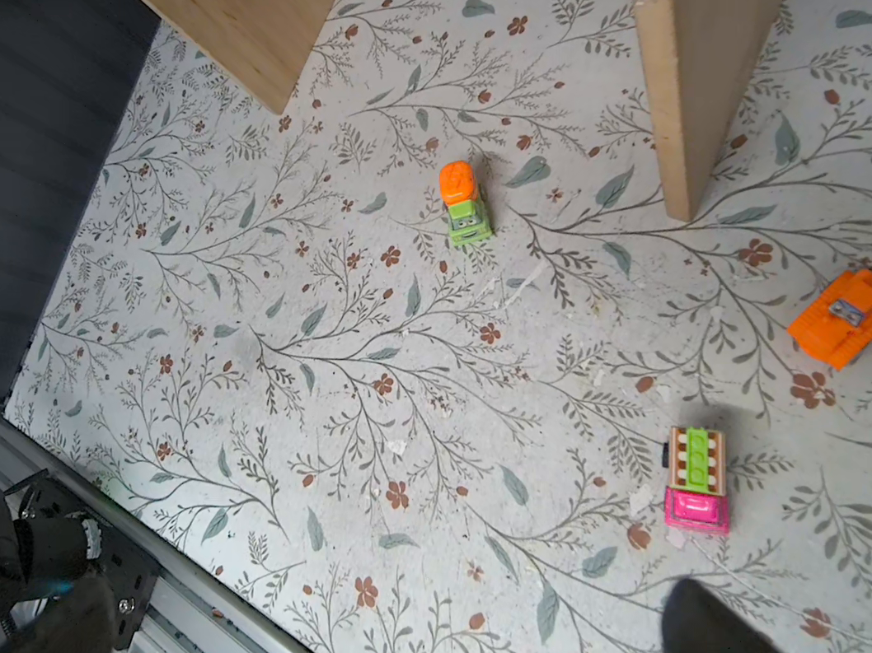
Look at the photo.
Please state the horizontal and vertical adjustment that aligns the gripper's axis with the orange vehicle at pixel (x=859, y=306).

22.6 cm to the right and 3.7 cm down

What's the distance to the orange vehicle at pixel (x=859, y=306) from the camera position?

26.3 cm

